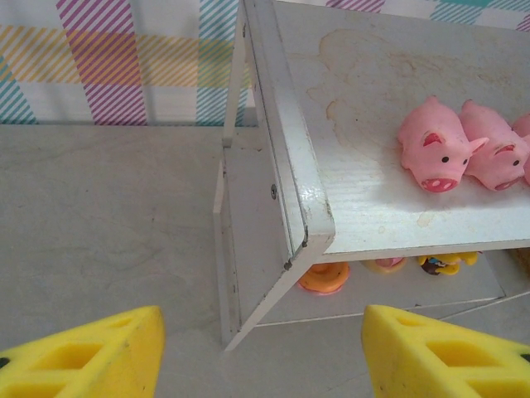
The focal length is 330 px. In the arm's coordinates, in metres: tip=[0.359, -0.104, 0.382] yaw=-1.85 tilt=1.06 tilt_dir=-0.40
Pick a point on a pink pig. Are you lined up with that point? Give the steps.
Pink pig: at (439, 151)
Going straight down, the gripper lands at: (199, 394)
Error right in the picture ≈ 0.086 m
Error up in the picture ≈ 0.082 m
Picture right, in the arm's axes = (cos(yaw), sin(yaw)) = (cos(-1.85), sin(-1.85)) = (-0.276, -0.961)
Picture up, in the arm's axes = (-sin(yaw), cos(yaw)) = (0.961, -0.276)
Move = error right × picture right + error up × picture up = 0.086 × (-0.276, -0.961) + 0.082 × (0.961, -0.276) = (0.055, -0.105) m
Target = tip + move = (0.359, -0.104) + (0.055, -0.105) = (0.414, -0.209) m
Distance to move = √(0.055² + (-0.105)²) = 0.119 m
Lined up (within 0.02 m)? 0.119 ≥ 0.02, so no
